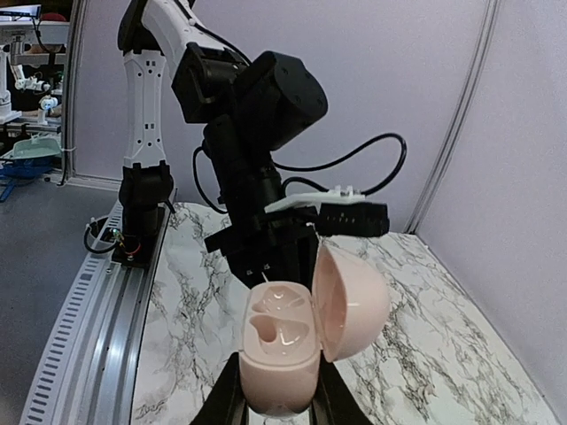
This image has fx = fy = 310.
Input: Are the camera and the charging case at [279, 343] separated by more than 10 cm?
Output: no
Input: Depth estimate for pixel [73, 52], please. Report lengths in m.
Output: Around 0.520 m.
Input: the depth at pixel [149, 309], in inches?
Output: About 15.9 in from the camera.
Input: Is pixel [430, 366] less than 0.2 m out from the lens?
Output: no
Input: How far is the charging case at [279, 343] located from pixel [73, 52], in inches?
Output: Somewhere around 29.5 in.
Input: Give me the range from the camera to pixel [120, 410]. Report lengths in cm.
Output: Approximately 25.8 cm.
